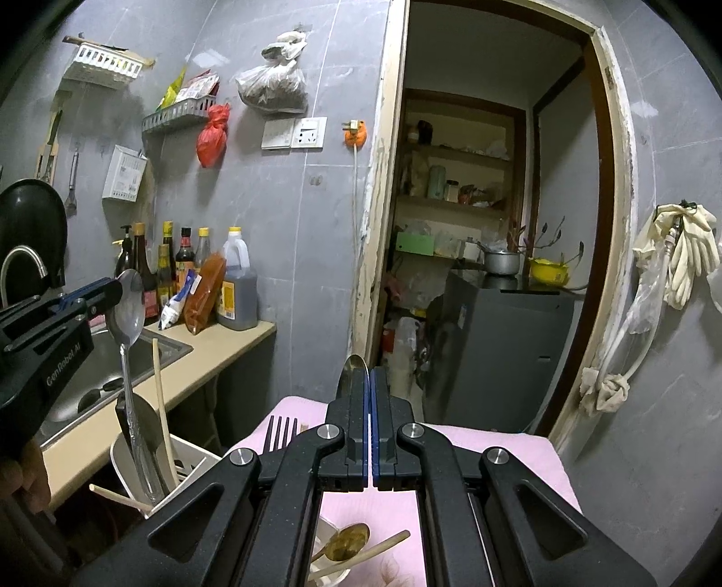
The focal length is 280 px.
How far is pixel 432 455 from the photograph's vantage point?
0.07 m

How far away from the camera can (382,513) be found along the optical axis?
23.8 centimetres

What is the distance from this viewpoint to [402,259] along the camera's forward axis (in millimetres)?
1857

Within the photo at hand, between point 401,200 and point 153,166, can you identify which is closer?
point 153,166

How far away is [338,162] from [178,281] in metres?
0.55

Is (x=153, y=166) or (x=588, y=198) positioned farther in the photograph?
(x=588, y=198)

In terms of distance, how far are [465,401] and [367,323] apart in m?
0.67

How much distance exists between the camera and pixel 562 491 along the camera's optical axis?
24.3cm

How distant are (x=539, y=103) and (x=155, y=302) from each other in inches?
87.32

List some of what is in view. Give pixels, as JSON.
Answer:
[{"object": "holder", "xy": [190, 470]}]

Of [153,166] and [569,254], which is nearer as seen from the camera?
[153,166]

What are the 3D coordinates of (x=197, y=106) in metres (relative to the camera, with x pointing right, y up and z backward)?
(-0.462, 0.552, -0.521)

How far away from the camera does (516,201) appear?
1.57 meters

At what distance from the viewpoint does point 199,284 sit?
1.937ft

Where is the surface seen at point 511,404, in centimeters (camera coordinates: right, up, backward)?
(66.4, -44.5, -105.1)

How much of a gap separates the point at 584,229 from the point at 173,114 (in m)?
1.58

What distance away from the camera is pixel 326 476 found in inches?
2.52

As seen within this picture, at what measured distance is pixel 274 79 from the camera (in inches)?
18.45
